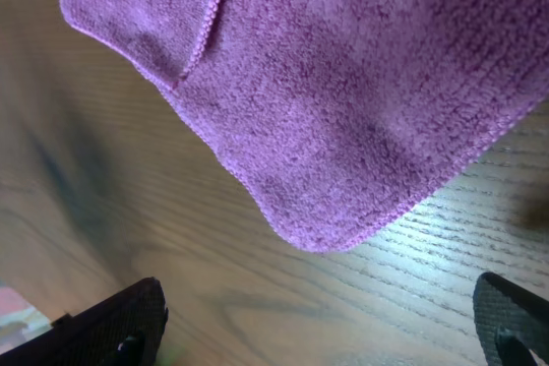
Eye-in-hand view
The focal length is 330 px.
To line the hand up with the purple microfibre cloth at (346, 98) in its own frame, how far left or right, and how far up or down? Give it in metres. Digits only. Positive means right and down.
(0.012, -0.050)

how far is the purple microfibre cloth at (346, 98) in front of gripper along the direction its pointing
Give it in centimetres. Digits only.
4.6

